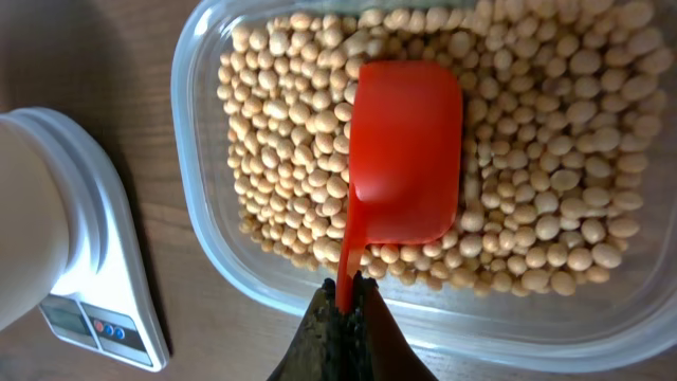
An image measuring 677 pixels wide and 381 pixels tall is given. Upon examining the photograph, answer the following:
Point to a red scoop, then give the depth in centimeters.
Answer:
(407,148), 9.5 centimeters

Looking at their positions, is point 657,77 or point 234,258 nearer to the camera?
point 657,77

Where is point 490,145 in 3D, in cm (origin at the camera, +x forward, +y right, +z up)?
(10.4, 4.7, 1.3)

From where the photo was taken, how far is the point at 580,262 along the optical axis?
0.327 ft

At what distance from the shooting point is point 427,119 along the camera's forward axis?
9.5 cm

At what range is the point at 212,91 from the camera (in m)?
0.12

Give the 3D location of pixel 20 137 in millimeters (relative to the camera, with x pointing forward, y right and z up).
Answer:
(218, -202, 33)

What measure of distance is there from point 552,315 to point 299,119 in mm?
103

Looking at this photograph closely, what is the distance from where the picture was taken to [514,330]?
104 millimetres

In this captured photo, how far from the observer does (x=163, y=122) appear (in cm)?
22.7

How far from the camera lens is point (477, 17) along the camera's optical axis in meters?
0.10

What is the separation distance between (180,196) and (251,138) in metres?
0.13

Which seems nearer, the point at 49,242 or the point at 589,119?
the point at 589,119

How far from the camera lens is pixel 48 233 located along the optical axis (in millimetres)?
213

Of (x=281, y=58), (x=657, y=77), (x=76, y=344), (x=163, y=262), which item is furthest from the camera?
(x=76, y=344)

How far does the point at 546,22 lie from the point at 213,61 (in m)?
0.10

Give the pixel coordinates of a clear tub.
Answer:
(201, 212)

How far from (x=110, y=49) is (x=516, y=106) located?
0.25 m

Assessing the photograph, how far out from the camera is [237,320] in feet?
0.82
